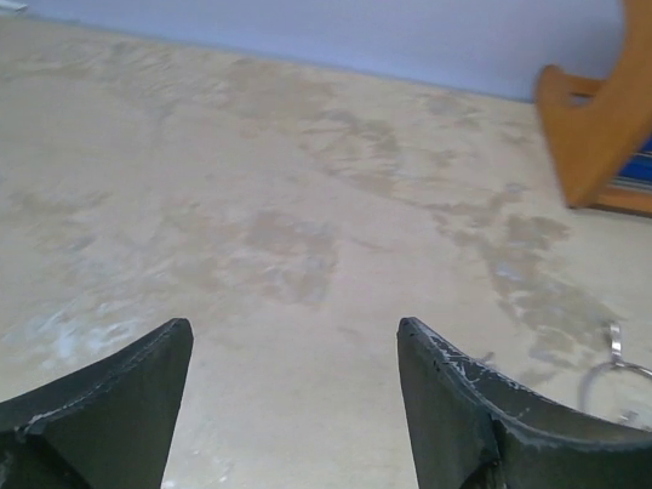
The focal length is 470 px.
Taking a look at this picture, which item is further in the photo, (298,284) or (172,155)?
(172,155)

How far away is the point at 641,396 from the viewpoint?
1.090ft

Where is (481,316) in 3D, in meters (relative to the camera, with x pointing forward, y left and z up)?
(0.353, -0.116, -0.054)

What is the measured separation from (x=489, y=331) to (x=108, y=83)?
1.348 ft

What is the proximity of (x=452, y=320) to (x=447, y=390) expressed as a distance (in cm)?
26.3

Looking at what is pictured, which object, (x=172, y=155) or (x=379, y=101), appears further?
(x=379, y=101)

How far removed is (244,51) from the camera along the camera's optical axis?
0.524 m

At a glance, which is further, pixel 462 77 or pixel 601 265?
pixel 462 77

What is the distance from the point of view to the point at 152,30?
0.526 metres

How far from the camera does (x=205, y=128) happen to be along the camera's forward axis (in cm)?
43.3

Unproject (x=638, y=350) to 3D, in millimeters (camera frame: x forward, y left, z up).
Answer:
(355, -236, -80)

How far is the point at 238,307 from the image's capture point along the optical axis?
1.080 feet

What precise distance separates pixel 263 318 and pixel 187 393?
7.0cm

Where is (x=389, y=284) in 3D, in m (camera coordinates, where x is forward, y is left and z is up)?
(0.359, -0.048, -0.030)

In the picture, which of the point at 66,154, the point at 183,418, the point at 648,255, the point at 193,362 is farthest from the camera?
the point at 648,255

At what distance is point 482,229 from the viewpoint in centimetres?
40.6

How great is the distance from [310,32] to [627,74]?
31.3cm

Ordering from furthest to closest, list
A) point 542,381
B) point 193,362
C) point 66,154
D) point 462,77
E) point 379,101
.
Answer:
1. point 462,77
2. point 379,101
3. point 66,154
4. point 542,381
5. point 193,362

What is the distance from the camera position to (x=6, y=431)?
62 mm

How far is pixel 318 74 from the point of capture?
0.507m

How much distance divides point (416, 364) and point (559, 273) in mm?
314

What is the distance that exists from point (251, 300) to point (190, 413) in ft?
0.283

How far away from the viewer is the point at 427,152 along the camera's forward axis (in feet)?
1.498
